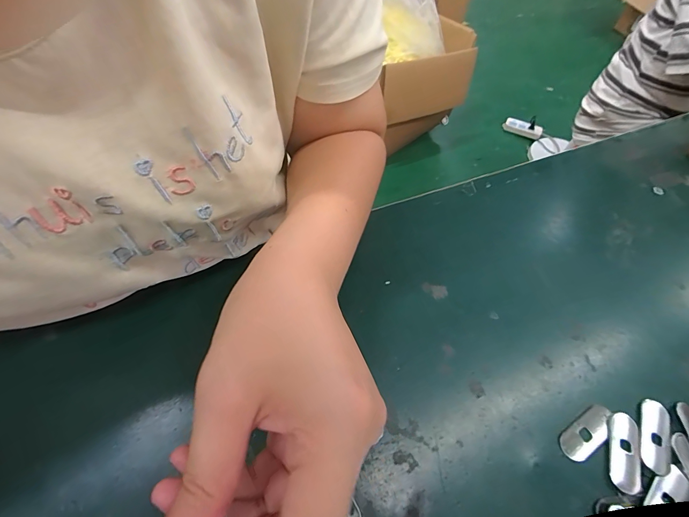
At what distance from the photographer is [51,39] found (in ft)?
0.45

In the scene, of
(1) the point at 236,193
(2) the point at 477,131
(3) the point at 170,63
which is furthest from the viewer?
(2) the point at 477,131

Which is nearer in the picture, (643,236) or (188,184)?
(188,184)

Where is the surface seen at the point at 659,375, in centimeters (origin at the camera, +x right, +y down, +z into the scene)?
(24.5, 9.0, 26.8)

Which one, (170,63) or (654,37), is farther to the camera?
(654,37)

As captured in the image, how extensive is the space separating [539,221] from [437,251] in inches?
4.85

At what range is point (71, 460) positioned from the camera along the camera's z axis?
0.21m

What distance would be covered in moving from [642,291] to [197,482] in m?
0.38

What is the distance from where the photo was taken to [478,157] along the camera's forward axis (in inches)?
57.99

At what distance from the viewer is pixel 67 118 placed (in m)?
0.16

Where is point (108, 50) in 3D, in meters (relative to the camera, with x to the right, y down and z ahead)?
(-0.105, -0.093, 0.154)

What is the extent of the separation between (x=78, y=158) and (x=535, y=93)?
2027 mm

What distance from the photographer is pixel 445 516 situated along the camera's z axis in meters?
0.21

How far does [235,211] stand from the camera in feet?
0.72

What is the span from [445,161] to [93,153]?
4.668ft

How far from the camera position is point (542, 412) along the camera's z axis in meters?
0.25

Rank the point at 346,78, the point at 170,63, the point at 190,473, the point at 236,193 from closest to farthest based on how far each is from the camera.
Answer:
the point at 190,473 < the point at 170,63 < the point at 236,193 < the point at 346,78

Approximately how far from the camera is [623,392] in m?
0.26

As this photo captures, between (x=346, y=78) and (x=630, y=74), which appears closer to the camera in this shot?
(x=346, y=78)

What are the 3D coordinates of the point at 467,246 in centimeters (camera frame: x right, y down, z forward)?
(11.9, -1.1, 33.2)

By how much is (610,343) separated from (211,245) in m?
0.32

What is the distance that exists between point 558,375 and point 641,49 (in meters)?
0.80

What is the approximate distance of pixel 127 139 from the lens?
0.18 metres
